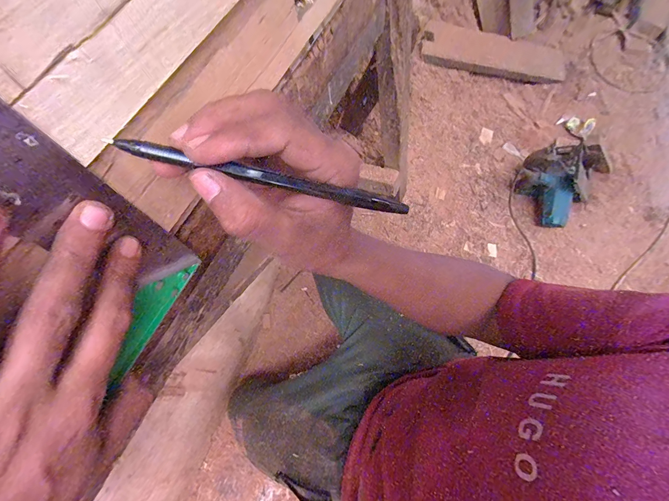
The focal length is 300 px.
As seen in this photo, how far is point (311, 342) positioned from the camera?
2.847 ft

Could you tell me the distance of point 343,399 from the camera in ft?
1.907

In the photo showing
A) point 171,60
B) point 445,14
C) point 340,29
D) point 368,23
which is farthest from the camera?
point 445,14

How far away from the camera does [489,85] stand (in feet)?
3.817

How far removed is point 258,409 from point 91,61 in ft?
2.195

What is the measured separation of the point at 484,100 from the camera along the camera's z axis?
3.849 feet

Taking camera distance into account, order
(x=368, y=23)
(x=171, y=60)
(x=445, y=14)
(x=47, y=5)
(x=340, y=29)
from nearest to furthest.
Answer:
(x=47, y=5)
(x=171, y=60)
(x=340, y=29)
(x=368, y=23)
(x=445, y=14)

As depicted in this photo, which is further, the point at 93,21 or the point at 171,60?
the point at 171,60

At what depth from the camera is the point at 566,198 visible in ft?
3.112

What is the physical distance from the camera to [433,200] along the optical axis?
100.9 centimetres

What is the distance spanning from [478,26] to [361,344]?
1.362 meters

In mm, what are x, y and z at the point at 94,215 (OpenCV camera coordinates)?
(-115, -17, 145)

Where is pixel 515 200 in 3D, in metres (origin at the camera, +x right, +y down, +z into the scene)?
(0.614, -0.171, 1.033)

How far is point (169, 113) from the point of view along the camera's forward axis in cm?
17.6

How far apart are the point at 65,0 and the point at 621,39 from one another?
1976 mm

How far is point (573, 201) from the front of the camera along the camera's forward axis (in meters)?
0.981

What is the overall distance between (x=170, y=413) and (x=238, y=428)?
0.187 meters

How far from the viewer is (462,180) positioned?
104.3cm

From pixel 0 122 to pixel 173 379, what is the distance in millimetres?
496

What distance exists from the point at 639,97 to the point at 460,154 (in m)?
0.911

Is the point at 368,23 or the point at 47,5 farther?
the point at 368,23

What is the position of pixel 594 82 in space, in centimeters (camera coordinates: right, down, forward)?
(103.4, -66.7, 121.1)

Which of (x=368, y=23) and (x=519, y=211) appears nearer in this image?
(x=368, y=23)
